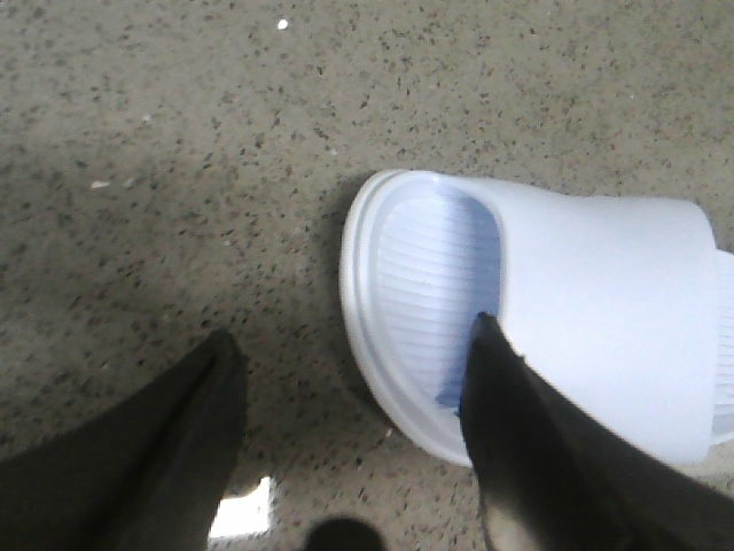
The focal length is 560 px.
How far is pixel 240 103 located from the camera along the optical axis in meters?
0.201

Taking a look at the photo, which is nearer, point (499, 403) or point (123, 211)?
point (499, 403)

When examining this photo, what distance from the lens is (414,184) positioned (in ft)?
0.635

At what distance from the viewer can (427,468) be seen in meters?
0.200

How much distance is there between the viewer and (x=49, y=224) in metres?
0.168

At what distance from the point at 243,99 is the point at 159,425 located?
146 millimetres

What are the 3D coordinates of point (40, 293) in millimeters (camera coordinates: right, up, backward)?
(-94, -13, -164)

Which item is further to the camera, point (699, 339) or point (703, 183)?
point (703, 183)

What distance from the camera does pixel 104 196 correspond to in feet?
0.578

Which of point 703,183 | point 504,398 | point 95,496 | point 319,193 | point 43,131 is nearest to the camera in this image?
point 95,496

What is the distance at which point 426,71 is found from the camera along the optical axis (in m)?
0.237

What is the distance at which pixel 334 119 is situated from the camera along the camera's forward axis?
8.46 inches

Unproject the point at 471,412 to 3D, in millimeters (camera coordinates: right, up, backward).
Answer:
(21, -32, -112)

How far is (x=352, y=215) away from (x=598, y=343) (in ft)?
0.290

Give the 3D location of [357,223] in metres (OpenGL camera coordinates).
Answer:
(-0.003, 0.009, -0.180)

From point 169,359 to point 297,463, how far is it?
0.173ft

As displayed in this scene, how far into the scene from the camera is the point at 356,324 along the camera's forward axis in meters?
0.176

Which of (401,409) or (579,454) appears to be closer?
(579,454)

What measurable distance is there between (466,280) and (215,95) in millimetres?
109

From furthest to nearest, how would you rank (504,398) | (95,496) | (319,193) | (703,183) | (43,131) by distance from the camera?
(703,183), (319,193), (43,131), (504,398), (95,496)

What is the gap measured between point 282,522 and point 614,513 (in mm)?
134

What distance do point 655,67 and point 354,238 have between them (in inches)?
8.50

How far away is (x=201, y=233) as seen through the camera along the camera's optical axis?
7.30 inches
